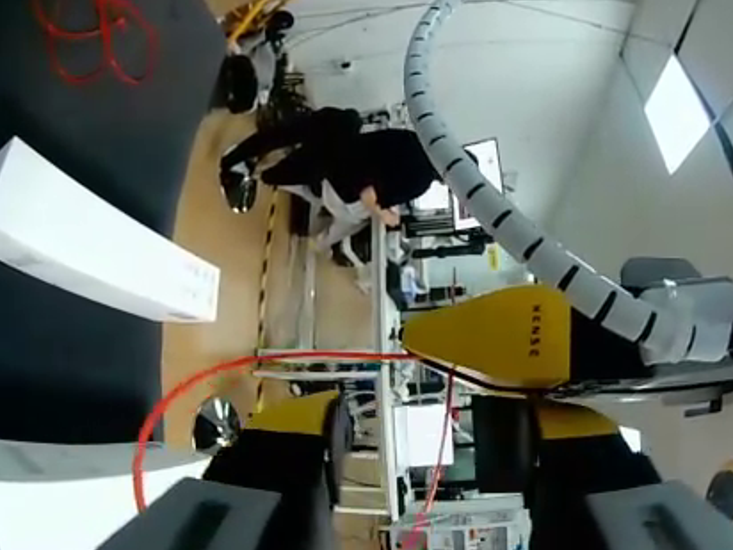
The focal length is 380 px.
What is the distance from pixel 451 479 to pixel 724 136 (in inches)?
224.43

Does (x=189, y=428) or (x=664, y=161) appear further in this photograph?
(x=664, y=161)

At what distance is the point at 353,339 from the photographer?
3.838m

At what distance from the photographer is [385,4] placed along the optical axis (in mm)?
1966

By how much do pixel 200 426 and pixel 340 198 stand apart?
4.216 feet

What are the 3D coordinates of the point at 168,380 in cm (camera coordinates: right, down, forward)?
(-81.2, 43.2, 132.7)

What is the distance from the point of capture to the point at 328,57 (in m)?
2.451

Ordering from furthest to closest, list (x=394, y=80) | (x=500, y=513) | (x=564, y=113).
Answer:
(x=500, y=513) > (x=564, y=113) > (x=394, y=80)

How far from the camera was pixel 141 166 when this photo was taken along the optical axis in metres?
0.402

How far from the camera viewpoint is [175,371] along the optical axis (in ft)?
4.511

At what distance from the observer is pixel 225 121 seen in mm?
1784

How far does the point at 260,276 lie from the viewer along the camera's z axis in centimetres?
215.4

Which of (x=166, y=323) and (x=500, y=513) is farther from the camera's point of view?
(x=500, y=513)

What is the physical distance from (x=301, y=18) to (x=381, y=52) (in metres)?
0.671

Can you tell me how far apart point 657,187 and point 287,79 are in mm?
2776

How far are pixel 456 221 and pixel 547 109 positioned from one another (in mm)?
1720

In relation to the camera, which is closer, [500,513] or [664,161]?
[664,161]

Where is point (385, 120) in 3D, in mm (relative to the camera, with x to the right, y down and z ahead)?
(93, -926, 2125)

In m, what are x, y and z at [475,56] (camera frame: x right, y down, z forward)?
(0.785, -1.664, 2.418)

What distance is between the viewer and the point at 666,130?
1.762 metres

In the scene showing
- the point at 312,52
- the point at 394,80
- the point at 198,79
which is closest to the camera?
the point at 198,79

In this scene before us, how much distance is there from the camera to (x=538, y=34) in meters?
2.124

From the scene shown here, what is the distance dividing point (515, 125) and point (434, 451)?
3002 millimetres
